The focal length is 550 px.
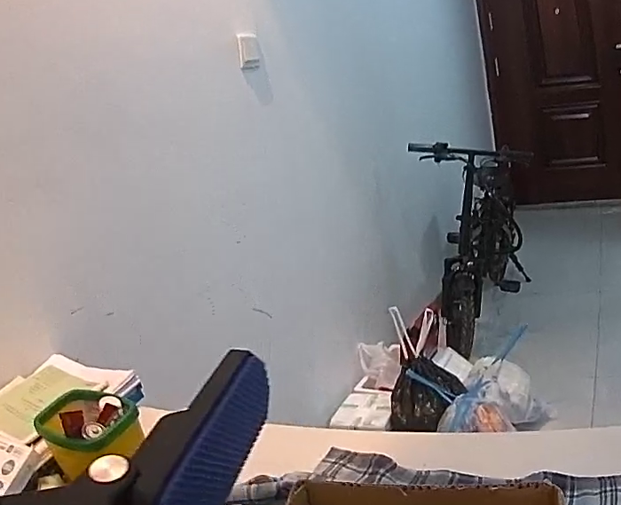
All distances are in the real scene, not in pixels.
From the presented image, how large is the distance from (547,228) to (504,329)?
1.432 metres

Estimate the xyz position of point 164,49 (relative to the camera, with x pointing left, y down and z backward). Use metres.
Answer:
(0.347, -0.439, -1.141)

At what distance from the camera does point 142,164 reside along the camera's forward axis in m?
1.103

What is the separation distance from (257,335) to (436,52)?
206.1cm

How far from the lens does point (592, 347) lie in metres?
1.963

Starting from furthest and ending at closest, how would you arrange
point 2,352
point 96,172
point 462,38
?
1. point 462,38
2. point 96,172
3. point 2,352

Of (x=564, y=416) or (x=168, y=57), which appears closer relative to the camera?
(x=168, y=57)

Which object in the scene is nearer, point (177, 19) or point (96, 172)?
point (96, 172)

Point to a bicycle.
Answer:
(481,230)

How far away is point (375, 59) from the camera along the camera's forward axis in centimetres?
210.9

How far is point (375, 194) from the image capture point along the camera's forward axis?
2087 millimetres

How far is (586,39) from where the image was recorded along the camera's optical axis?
3342 mm

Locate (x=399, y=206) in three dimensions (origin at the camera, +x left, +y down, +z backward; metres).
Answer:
(-0.375, -0.195, -2.278)

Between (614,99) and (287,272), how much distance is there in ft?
10.166

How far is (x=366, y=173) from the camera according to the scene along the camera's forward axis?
79.68 inches

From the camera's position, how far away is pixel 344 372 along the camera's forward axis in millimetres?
1806

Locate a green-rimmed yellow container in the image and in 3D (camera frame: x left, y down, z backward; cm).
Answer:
(90, 434), at (26.1, 20.5, -56.8)

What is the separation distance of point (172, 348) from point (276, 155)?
24.91 inches

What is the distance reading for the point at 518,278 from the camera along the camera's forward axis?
2.646 meters
